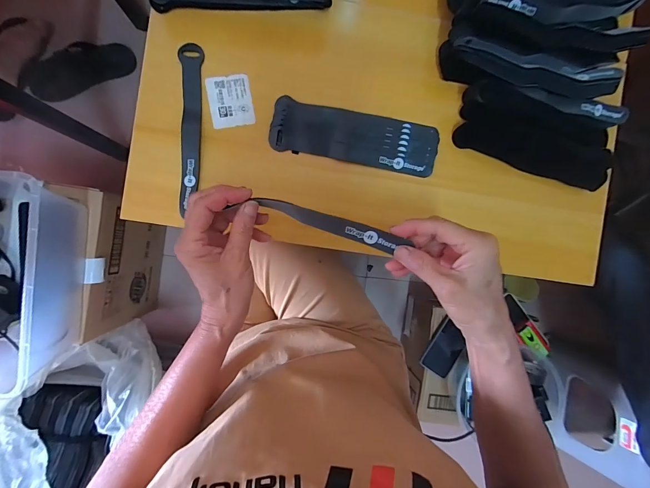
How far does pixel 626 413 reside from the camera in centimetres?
67.0

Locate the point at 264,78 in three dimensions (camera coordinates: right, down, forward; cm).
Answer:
(-7.6, -20.8, 39.3)

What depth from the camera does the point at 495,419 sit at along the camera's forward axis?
0.972ft

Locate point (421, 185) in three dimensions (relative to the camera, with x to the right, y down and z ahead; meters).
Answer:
(0.117, -0.071, 0.379)

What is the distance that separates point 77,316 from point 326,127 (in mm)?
523

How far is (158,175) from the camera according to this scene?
37.8 cm

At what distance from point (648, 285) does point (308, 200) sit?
0.663 metres

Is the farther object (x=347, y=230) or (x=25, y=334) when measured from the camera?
(x=25, y=334)

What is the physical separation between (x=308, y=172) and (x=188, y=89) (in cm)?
16.6

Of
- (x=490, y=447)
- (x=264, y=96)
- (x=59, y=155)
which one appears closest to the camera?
(x=490, y=447)

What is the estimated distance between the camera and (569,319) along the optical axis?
0.941 meters

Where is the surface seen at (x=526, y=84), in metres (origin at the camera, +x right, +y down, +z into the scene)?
(0.235, -0.187, 0.364)

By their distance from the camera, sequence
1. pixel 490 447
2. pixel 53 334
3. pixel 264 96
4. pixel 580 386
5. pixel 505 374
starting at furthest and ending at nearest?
pixel 580 386
pixel 53 334
pixel 264 96
pixel 490 447
pixel 505 374

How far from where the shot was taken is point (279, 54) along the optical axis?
40.5 centimetres

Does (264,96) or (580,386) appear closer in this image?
(264,96)

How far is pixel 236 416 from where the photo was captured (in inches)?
10.17

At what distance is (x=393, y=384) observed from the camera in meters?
0.370

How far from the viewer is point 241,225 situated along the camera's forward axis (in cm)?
27.2

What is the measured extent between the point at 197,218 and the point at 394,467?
9.26 inches

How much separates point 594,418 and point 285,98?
54.56 inches

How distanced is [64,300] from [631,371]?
1030 millimetres

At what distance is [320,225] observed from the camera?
0.944 ft

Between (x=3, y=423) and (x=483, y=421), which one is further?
(x=3, y=423)
